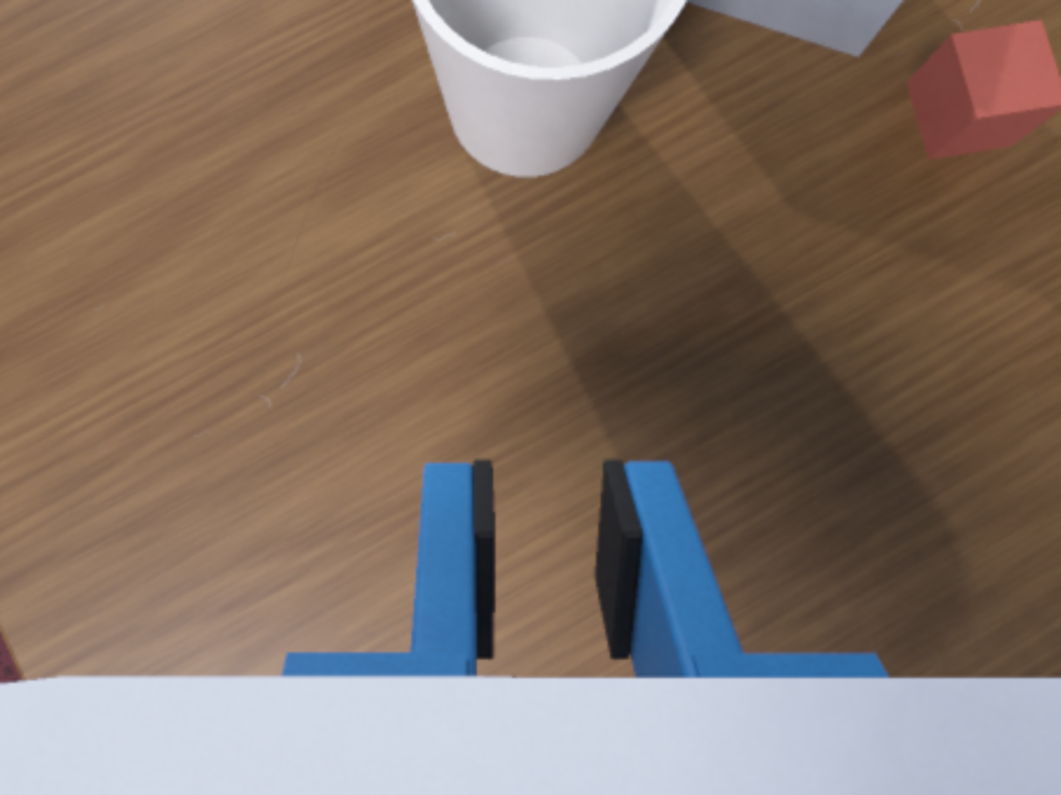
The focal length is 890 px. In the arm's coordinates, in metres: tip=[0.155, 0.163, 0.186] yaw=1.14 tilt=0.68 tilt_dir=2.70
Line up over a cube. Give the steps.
Cube: at (987, 90)
Spot straight below the gripper: (495, 542)
Error right in the picture ≈ 0.149 m
Error up in the picture ≈ 0.135 m
Picture right, in the arm's axes = (cos(yaw), sin(yaw)) = (cos(1.14), sin(1.14)) = (0.418, 0.909)
Picture up, in the arm's axes = (-sin(yaw), cos(yaw)) = (-0.909, 0.418)
Move = error right · picture right + error up · picture up = 0.149 · (0.418, 0.909) + 0.135 · (-0.909, 0.418) = (-0.060, 0.192) m
Goal = tip + move = (0.155, 0.163) + (-0.060, 0.192) = (0.095, 0.355) m
Distance to move = √((-0.060)² + 0.192²) = 0.201 m
Lined up before moving (within 0.02 m)? 0.201 ≥ 0.02, so no
